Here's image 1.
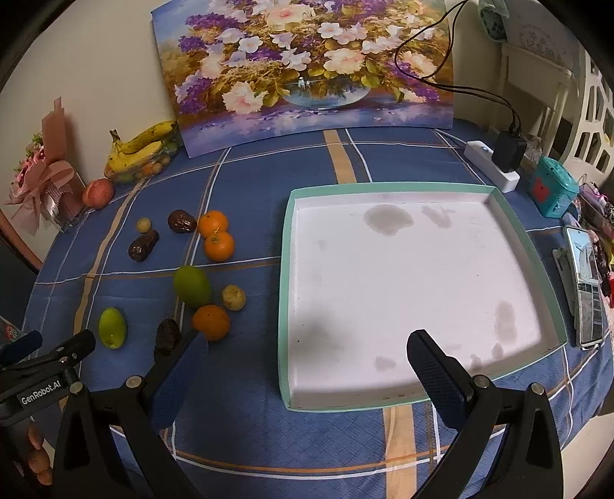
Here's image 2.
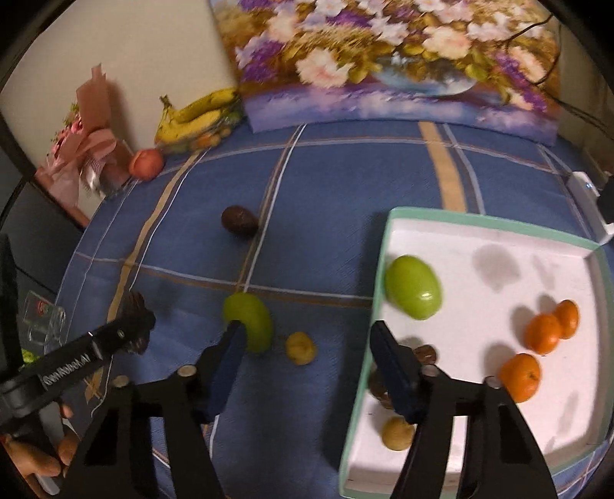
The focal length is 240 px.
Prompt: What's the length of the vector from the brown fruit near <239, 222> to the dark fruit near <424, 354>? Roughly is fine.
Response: 209 millimeters.

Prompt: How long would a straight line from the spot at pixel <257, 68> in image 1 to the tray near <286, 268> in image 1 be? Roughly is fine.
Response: 379 millimeters.

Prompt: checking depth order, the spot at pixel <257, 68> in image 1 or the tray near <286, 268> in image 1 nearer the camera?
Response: The tray near <286, 268> in image 1.

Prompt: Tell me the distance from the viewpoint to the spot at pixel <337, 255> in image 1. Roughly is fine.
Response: 239 millimeters.

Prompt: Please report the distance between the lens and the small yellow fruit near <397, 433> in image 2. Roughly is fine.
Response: 113 millimeters.

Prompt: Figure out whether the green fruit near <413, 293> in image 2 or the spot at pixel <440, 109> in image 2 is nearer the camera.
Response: The green fruit near <413, 293> in image 2.

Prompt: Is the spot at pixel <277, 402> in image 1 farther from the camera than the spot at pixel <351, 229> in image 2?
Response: No.

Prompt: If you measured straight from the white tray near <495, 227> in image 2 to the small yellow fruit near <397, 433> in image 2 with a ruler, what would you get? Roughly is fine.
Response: 189 millimeters.

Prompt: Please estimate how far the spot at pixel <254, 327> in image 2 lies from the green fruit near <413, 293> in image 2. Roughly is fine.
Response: 117 millimeters.

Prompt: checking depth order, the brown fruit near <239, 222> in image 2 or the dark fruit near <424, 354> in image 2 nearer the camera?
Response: The dark fruit.

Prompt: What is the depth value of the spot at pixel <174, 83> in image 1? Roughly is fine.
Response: 304 millimeters.

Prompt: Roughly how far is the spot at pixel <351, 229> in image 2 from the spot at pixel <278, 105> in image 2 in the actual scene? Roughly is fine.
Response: 272 millimeters.

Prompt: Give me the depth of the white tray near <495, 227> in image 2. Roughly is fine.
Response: 162 millimeters.

